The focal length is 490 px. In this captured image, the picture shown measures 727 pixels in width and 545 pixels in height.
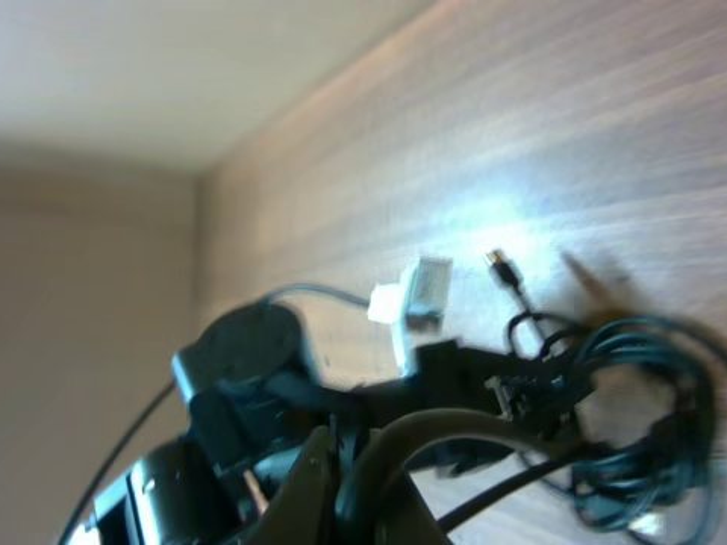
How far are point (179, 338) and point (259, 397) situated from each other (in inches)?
32.96

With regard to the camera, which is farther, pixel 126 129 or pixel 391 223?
pixel 126 129

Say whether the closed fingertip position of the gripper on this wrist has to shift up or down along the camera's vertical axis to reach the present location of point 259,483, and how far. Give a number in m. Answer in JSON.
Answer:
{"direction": "down", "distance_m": 0.077}

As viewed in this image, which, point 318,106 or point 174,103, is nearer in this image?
point 318,106

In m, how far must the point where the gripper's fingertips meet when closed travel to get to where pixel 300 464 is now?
0.02

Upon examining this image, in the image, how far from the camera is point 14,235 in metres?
0.85

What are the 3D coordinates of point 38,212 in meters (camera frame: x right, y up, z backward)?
(-0.592, 0.109, -0.873)

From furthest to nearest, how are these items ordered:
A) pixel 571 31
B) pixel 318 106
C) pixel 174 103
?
pixel 174 103 > pixel 318 106 > pixel 571 31

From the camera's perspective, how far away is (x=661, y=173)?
1.015ft

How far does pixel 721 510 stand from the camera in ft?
0.91

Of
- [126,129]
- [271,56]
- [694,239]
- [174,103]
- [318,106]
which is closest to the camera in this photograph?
[694,239]

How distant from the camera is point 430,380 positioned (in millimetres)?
271

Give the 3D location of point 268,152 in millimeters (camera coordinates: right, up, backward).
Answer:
(-150, 190, -770)

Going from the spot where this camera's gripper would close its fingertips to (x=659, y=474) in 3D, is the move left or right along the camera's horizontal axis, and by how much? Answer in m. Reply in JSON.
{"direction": "right", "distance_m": 0.167}

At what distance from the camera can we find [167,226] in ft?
3.30

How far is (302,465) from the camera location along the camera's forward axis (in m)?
0.07

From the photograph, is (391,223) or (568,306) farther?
(391,223)

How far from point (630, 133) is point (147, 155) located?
33.07 inches

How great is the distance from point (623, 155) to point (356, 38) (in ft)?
1.10

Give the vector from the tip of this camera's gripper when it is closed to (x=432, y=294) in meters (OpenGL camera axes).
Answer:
(0.047, 0.020, -0.226)

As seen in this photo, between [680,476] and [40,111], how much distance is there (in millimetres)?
865

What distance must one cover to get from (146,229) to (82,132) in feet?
0.77

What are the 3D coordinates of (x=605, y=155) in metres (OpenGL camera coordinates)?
(0.165, 0.080, -0.338)

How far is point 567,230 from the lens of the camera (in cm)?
35.9

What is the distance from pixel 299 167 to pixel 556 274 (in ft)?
1.40

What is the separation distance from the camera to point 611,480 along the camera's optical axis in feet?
0.93

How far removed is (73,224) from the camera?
2.968 ft
